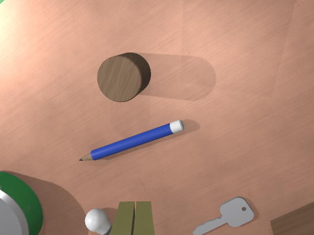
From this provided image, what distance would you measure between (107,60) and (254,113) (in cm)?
12.4

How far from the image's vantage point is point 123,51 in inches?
10.79

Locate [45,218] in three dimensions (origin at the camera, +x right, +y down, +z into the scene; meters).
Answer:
(-0.113, 0.103, 0.335)

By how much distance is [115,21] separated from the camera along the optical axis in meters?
0.27

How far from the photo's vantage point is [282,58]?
25.2 cm

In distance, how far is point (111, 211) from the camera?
0.32 meters

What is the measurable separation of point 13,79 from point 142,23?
0.425 feet

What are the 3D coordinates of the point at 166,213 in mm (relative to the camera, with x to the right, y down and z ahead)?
(9, 90, 308)

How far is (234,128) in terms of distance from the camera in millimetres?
274

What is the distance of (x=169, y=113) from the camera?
0.921 ft

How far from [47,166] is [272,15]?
9.44 inches

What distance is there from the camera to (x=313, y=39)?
244mm

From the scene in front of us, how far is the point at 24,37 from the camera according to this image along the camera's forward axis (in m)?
0.29

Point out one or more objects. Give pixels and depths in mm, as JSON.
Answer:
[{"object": "can", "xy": [4, 214], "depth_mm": 299}, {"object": "cylinder", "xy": [123, 76], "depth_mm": 245}, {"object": "bulb", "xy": [98, 222], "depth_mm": 301}, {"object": "cube", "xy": [305, 233], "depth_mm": 250}, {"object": "pen", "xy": [135, 141], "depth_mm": 283}, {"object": "key", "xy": [229, 215], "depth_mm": 293}]
